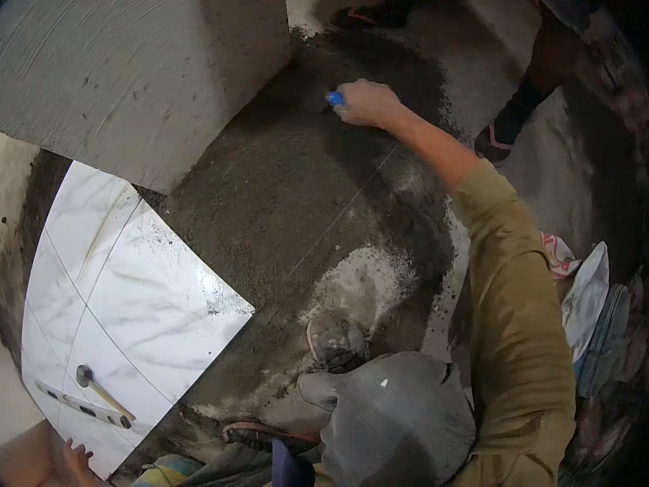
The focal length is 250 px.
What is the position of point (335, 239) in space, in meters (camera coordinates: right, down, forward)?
(0.024, -0.009, 0.529)

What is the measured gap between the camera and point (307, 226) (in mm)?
525

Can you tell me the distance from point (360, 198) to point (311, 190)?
106mm

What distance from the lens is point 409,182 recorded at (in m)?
0.543

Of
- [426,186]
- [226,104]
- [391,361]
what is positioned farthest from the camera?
[426,186]

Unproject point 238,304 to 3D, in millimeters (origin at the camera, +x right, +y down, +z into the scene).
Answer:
(-182, 131, 507)

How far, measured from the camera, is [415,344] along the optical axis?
1.792ft

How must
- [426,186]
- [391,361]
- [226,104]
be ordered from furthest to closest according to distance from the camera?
[426,186]
[226,104]
[391,361]

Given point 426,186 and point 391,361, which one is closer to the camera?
point 391,361

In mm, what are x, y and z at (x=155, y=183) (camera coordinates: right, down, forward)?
(-354, -129, 432)

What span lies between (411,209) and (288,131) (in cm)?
32.9

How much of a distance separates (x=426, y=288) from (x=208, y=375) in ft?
1.855

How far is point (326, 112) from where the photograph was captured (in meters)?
0.535

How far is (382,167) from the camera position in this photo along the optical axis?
21.23 inches

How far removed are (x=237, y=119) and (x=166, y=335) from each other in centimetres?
56.1

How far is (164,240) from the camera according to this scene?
1.641ft

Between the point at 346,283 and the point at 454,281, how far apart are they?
0.276m

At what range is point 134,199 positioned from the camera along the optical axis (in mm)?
498

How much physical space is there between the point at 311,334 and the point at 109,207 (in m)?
0.627

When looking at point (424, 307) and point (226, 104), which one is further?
point (424, 307)

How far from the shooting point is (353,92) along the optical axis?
0.371 m

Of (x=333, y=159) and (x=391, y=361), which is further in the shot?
(x=333, y=159)

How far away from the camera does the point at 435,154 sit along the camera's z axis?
0.964ft
